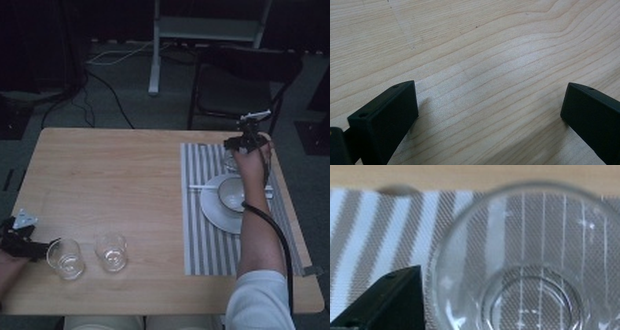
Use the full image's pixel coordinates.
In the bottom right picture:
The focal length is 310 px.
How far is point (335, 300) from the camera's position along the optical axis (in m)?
0.20

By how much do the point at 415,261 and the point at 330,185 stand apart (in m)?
0.09

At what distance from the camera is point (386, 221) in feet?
0.70

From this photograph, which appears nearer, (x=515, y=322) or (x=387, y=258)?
(x=515, y=322)

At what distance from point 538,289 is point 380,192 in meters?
0.13

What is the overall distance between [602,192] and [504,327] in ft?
0.37

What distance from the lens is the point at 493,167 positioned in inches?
8.62

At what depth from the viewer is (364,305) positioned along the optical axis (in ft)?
0.25

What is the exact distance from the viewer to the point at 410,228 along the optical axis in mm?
209

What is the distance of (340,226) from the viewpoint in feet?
0.71

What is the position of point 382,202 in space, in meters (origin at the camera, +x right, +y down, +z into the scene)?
(-0.063, -0.030, 0.221)

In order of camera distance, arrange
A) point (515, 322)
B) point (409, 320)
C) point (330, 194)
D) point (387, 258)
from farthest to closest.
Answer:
point (330, 194) → point (387, 258) → point (515, 322) → point (409, 320)

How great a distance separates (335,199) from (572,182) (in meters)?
0.16

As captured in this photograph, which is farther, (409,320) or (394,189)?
(394,189)

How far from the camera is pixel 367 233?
0.21m

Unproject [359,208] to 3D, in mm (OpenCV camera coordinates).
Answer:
(-78, -26, 221)

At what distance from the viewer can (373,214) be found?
0.715ft

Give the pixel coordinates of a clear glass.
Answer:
[539,293]
